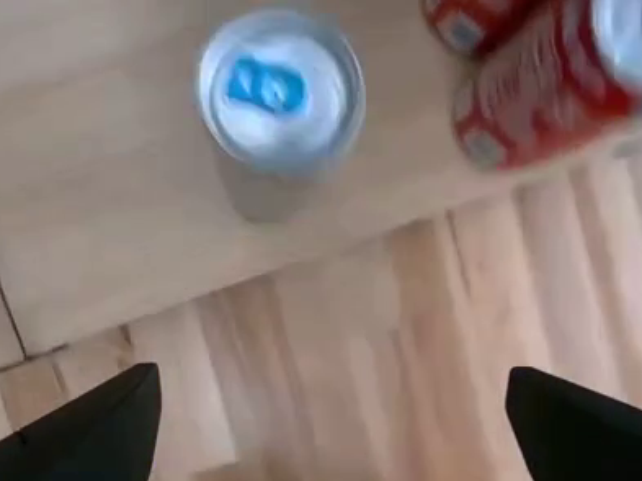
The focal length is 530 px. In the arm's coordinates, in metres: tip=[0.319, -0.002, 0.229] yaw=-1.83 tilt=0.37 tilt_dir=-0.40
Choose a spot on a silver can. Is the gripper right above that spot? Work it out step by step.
Silver can: at (278, 72)
Going straight down, the gripper lands at: (294, 327)
Offset right in the image ≈ -0.014 m
Offset up in the image ≈ 0.088 m
Image right, in the arm's axes = (cos(yaw), sin(yaw)) = (cos(-1.83), sin(-1.83)) = (-0.256, -0.967)
Image up, in the arm's axes = (-sin(yaw), cos(yaw)) = (0.967, -0.256)
Move = offset right × image right + offset up × image up = -0.014 × (-0.256, -0.967) + 0.088 × (0.967, -0.256) = (0.089, -0.009) m
New position = tip + move = (0.319, -0.002) + (0.089, -0.009) = (0.408, -0.011) m
Length of the move = √(0.089² + (-0.009)²) = 0.089 m
Lined up (within 0.02 m)? 0.089 ≥ 0.02, so no
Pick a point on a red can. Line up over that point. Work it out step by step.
Red can: at (601, 58)
Going straight down, the gripper lands at: (294, 327)
Offset right in the image ≈ 0.103 m
Offset up in the image ≈ 0.105 m
Image right, in the arm's axes = (cos(yaw), sin(yaw)) = (cos(-1.83), sin(-1.83)) = (-0.256, -0.967)
Image up, in the arm's axes = (-sin(yaw), cos(yaw)) = (0.967, -0.256)
Move = offset right × image right + offset up × image up = 0.103 × (-0.256, -0.967) + 0.105 × (0.967, -0.256) = (0.075, -0.126) m
New position = tip + move = (0.319, -0.002) + (0.075, -0.126) = (0.394, -0.128) m
Length of the move = √(0.075² + (-0.126)²) = 0.147 m
Lined up before moving (within 0.02 m)? 0.147 ≥ 0.02, so no
